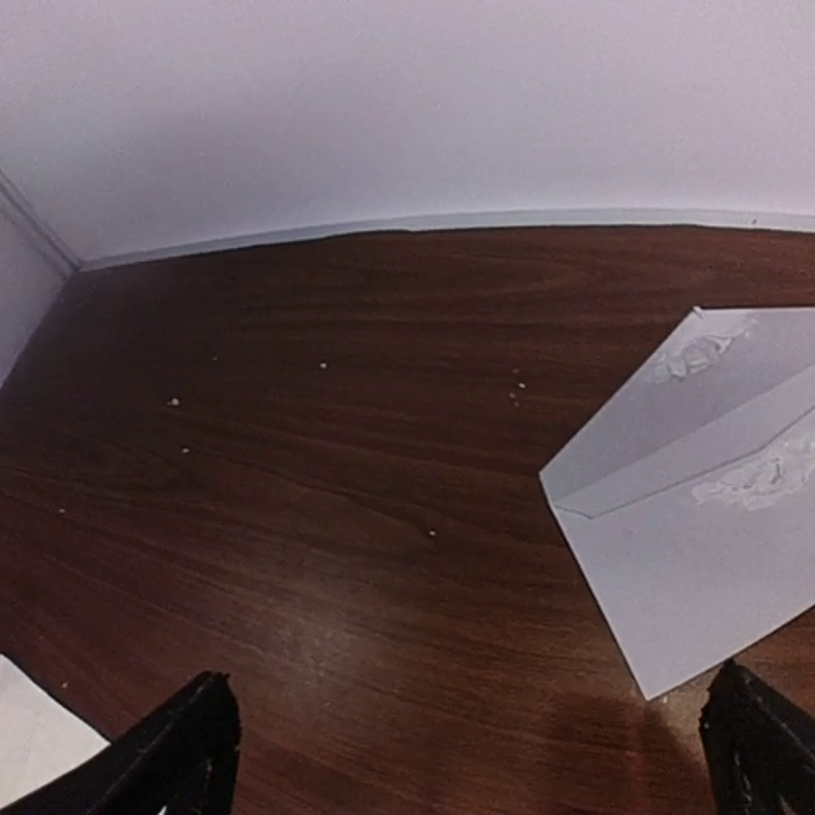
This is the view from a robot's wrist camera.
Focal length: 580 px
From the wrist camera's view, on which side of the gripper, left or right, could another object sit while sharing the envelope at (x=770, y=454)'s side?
Right
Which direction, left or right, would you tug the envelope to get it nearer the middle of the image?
Left
